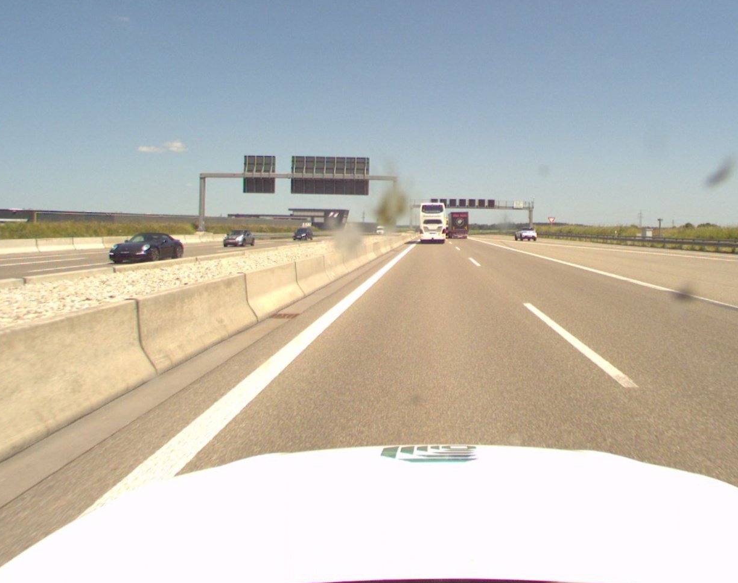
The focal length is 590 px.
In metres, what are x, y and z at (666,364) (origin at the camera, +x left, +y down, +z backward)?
(-3.32, 0.80, -6.36)

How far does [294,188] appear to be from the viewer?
217 ft

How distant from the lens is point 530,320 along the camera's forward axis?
31.5 feet

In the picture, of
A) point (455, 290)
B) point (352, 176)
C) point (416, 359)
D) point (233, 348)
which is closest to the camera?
point (416, 359)

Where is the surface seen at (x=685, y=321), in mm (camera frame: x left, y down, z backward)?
(-5148, 480, -9165)

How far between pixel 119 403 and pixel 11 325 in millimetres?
1113

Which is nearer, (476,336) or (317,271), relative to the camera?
(476,336)

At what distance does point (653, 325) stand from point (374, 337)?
14.3ft

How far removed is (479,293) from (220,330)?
7.25 m

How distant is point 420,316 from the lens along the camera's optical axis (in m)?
10.4

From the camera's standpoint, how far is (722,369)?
613cm

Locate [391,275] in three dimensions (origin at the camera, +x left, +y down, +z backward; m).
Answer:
(-0.84, -0.56, -19.52)

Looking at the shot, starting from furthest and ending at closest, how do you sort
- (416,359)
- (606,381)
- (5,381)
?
(416,359)
(606,381)
(5,381)

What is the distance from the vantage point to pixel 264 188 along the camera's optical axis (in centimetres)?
6671

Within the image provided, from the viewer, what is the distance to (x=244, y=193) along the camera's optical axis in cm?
6700

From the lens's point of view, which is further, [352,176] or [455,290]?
[352,176]

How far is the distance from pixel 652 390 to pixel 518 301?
6.97 m

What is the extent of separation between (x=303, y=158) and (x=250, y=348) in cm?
6031

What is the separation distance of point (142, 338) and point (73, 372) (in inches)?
46.8

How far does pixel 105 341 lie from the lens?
19.1 feet

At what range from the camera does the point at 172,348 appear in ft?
23.1

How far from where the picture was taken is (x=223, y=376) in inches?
251
